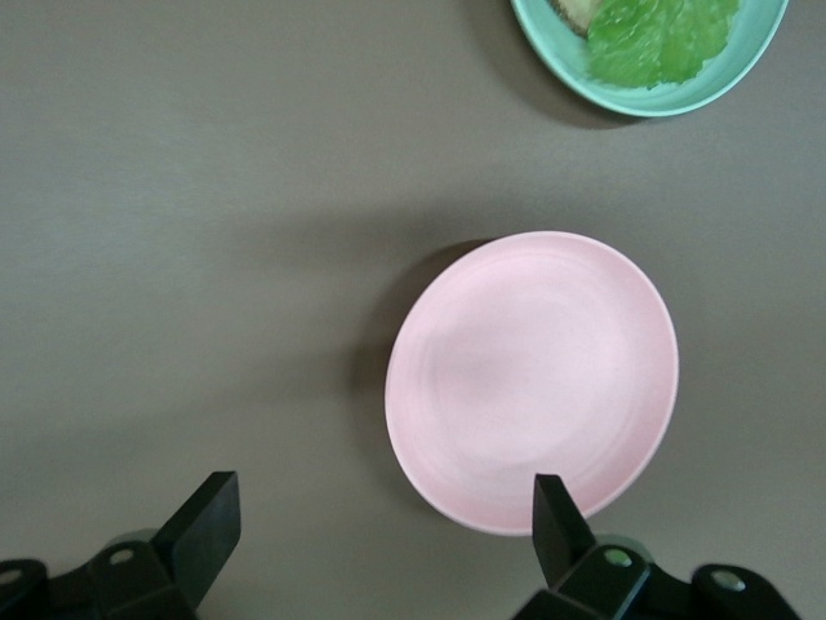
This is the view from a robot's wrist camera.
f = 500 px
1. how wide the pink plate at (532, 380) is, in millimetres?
Approximately 199 mm.
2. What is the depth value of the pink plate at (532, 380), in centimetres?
I'd say 34.0 cm.
